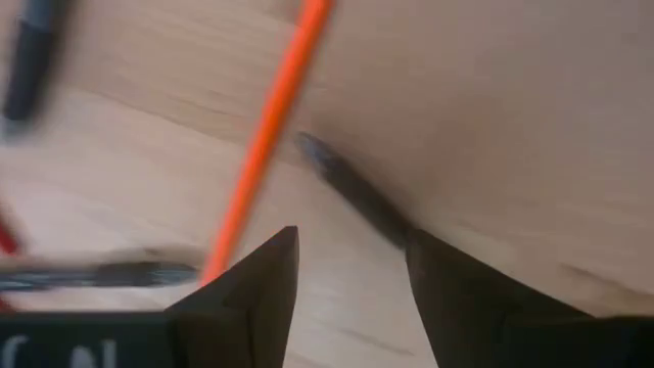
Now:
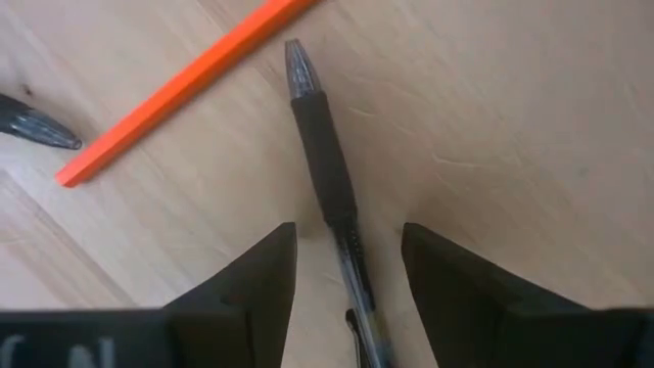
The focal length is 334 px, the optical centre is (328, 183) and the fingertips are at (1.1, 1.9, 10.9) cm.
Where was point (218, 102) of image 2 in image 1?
[273, 197]
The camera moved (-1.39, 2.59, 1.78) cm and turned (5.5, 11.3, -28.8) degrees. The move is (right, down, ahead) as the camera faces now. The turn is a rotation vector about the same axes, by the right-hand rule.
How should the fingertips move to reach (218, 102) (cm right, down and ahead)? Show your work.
Match in image 1: (273, 197)
Lens distortion: small
Without the rotation = (273, 197) rotated by (-5.5, -11.3, 28.8) degrees = (196, 183)
Disparity in y = 183 − 102 = 81 px
Pixels from centre = 183 − 183 = 0 px
Depth = (focal length × move down − pixels from centre × move ahead) / disparity = (334 × 2.59 − 0 × 1.78) / 81 = (865.06 − 0) / 81 = 865.06 / 81 = 10.7 cm
Right of the camera = (x − centre x) × depth / focal length = (218 − 328) × 10.7 / 334 = -3.5 cm
Down from the camera = (y − centre y) × depth / focal length = (102 − 183) × 10.7 / 334 = -2.6 cm
Offset = (right, down, depth) − fingertips = (-3.5, -2.6, 10.7) − (1.1, 1.9, 10.9) = (-4.6, -4.5, -0.2) cm
Between the fingers? no
